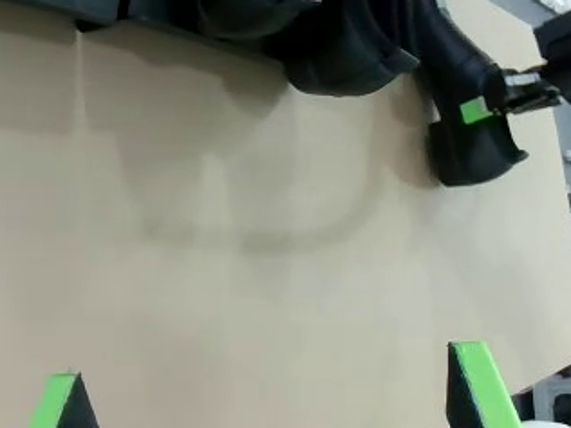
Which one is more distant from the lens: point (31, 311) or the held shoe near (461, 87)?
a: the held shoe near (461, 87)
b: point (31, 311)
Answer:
a
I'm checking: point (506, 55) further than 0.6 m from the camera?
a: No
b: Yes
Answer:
b
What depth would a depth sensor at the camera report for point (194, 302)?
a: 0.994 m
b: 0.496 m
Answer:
b
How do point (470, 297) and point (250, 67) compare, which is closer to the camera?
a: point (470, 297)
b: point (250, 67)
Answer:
b
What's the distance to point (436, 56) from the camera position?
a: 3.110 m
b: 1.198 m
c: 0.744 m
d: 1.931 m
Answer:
c
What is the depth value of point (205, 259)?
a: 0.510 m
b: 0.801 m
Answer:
a
